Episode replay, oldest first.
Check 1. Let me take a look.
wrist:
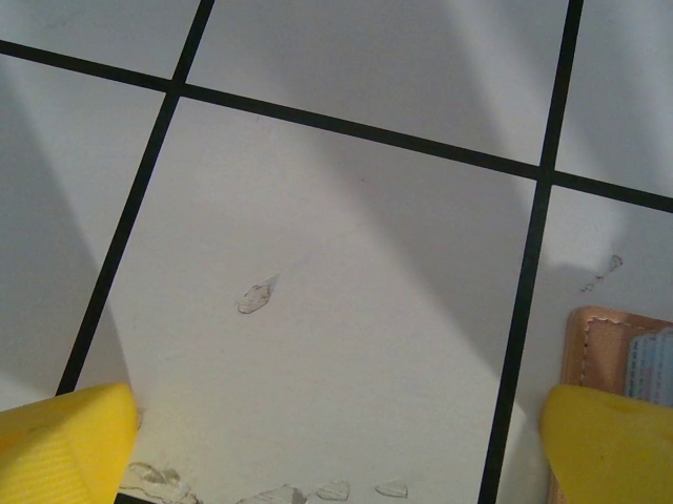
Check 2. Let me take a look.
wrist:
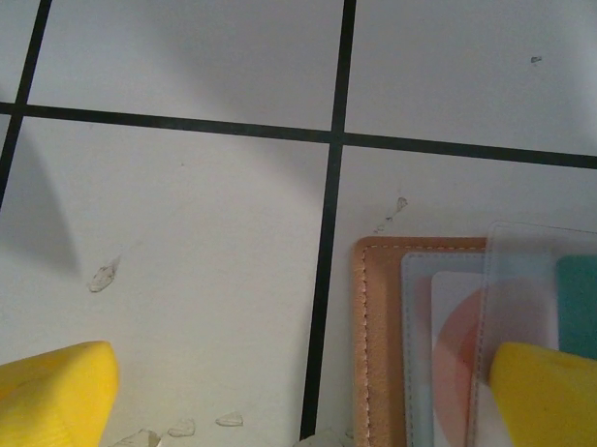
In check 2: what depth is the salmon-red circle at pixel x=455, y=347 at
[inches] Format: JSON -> {"result_in": 4.0}
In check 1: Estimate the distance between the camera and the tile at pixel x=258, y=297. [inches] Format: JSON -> {"result_in": 4.0}
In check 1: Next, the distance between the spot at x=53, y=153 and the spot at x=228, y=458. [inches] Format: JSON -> {"result_in": 3.5}
